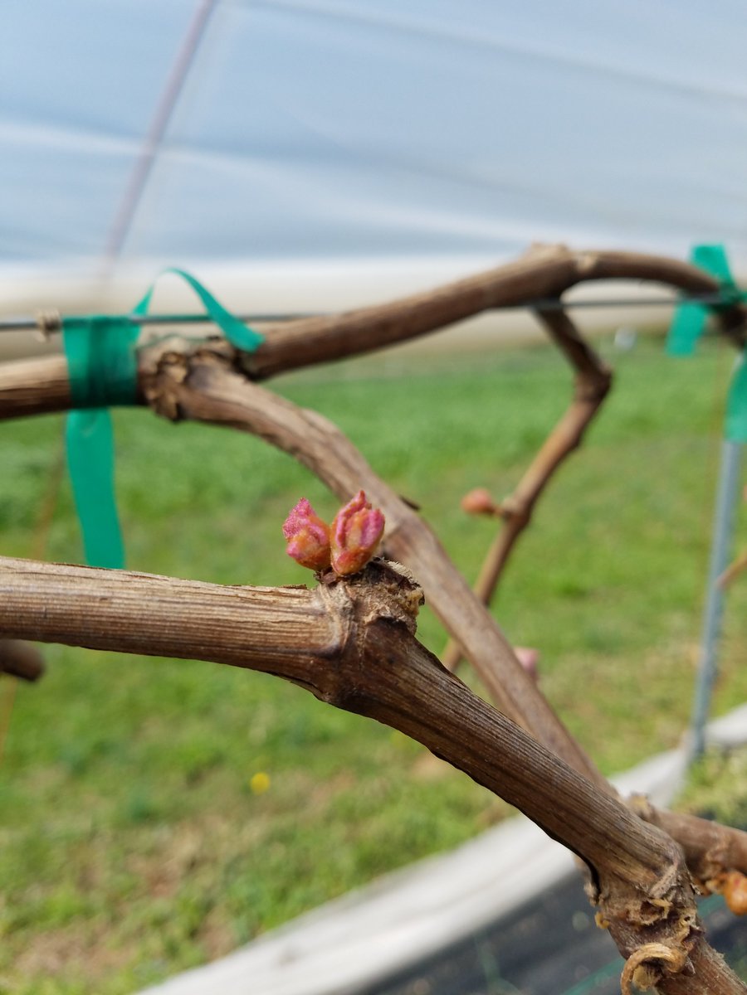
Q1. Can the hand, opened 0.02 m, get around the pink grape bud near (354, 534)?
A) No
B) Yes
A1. B)

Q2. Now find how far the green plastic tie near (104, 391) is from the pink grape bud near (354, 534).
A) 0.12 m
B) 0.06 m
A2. A)

